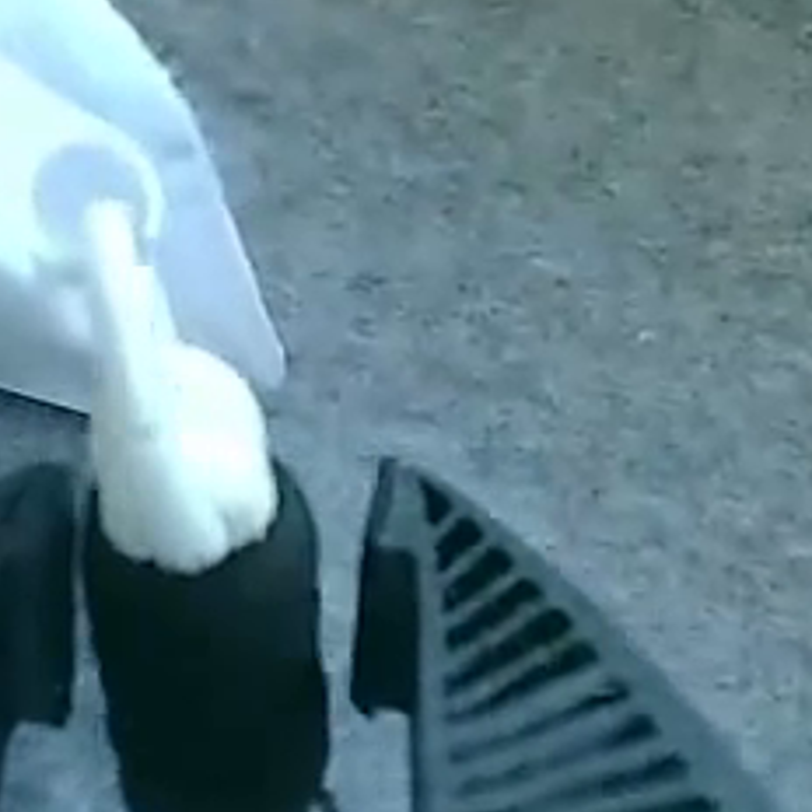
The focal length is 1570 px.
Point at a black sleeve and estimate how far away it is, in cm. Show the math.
Location: (197, 649)
Opposite edges: (102, 684), (319, 647)
Span in the image = √((319 − 102)² + (684 − 647)²) = 220 px
Physical span ≈ 1.7 cm
Depth = focal length × physical span ÷ span in the image = 1570 × 1.7 ÷ 220 = 12.1 cm
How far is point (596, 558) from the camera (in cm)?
26.5
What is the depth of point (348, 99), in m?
0.35
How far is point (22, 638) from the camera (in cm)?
11.5
